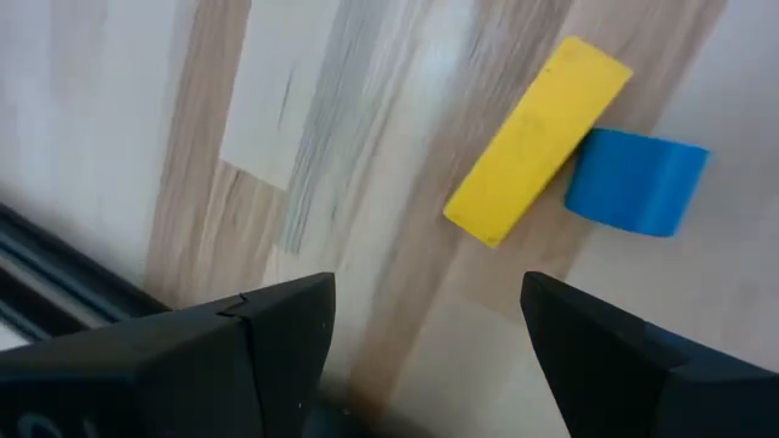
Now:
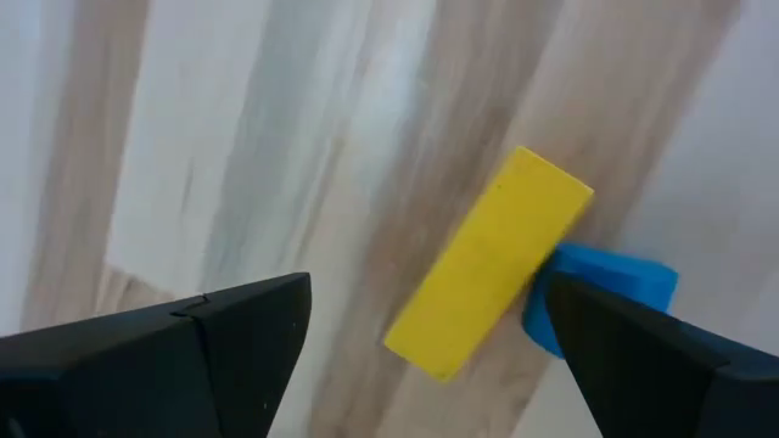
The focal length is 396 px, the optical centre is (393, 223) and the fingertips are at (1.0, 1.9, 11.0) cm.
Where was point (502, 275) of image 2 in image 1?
[545, 148]
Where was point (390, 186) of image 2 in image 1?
[455, 82]
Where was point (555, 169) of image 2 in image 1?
[600, 54]
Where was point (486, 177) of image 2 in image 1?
[538, 70]
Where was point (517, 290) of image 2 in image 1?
[556, 168]
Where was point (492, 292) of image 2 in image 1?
[534, 170]
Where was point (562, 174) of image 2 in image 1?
[606, 58]
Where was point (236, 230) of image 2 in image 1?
[325, 124]
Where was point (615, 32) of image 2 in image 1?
out of view
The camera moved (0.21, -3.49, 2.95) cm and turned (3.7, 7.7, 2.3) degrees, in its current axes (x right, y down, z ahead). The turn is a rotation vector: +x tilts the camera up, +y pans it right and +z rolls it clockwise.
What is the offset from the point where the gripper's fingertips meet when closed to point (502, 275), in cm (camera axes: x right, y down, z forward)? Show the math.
In image 1: (545, 148)
Lens distortion: small
With the camera's turn undone = (545, 148) rotated by (-3.7, -7.7, -2.3) degrees = (483, 172)
Disparity in y = 172 - 275 = -103 px
Pixels from centre = 172 - 223 = -51 px
Depth = (focal length × move down - pixels from centre × move ahead) / disparity = (396 × (-3.49) - (-51) × 2.95) / (-103) = (-1382.04 - (-150.45)) / (-103) = -1231.59 / (-103) = 12.0 cm
Right of the camera = (x - centre x) × depth / focal length = (502 - 393) × 12.0 / 396 = 3.3 cm
Down from the camera = (y - centre y) × depth / focal length = (275 - 223) × 12.0 / 396 = 1.6 cm
From the fingertips = (right, down, depth) - fingertips = (3.3, 1.6, 12.0) - (1.0, 1.9, 11.0) = (2.3, -0.3, 1.0) cm
Is that point where the fingertips would close? maybe
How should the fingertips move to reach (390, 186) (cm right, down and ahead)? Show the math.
In image 1: (455, 82)
Lens distortion: small
With the camera's turn undone = (455, 82) rotated by (-3.7, -7.7, -2.3) degrees = (396, 110)
Disparity in y = 110 - 186 = -76 px
Pixels from centre = 110 - 223 = -113 px
Depth = (focal length × move down - pixels from centre × move ahead) / disparity = (396 × (-3.49) - (-113) × 2.95) / (-76) = (-1382.04 - (-333.35)) / (-76) = -1048.69 / (-76) = 13.8 cm
Right of the camera = (x - centre x) × depth / focal length = (390 - 393) × 13.8 / 396 = -0.1 cm
Down from the camera = (y - centre y) × depth / focal length = (186 - 223) × 13.8 / 396 = -1.3 cm
From the fingertips = (right, down, depth) - fingertips = (-0.1, -1.3, 13.8) - (1.0, 1.9, 11.0) = (-1.1, -3.2, 2.8) cm
Is that point where the fingertips would close? no
